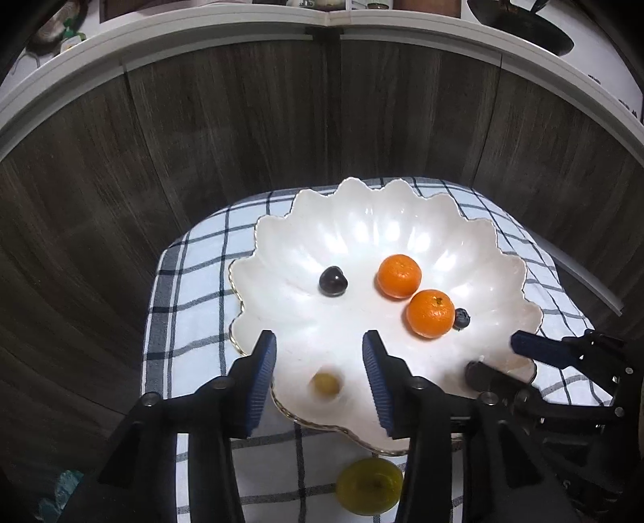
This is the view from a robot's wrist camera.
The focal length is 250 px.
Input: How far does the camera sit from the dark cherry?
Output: about 9.4 inches
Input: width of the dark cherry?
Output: about 1.1 inches
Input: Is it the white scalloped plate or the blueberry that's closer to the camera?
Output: the blueberry
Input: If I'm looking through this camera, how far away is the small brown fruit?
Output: about 7.2 inches
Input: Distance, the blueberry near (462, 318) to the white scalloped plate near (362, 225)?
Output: about 6.1 inches
